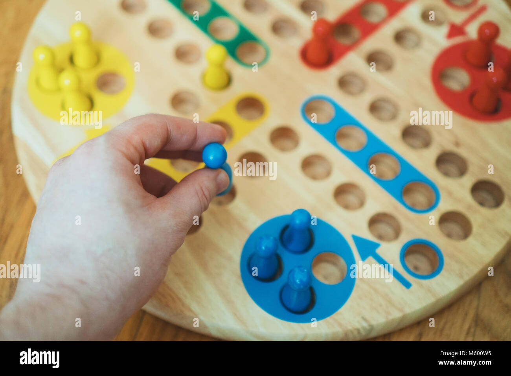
(1) Can I get the width of the blue game piece @ column 297, row 290? [meters] Format: JSON
Solution: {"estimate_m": 0.017}
(2) Which one is closer up, the blue game piece @ column 297, row 290 or the red game piece @ column 319, row 44? Format: JSON
Solution: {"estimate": "blue game piece"}
(3) Depth comparison between the blue pawn held in hand @ column 217, row 161 and the yellow game piece @ column 82, row 46: which is farther? Format: JSON
Solution: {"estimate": "yellow game piece"}
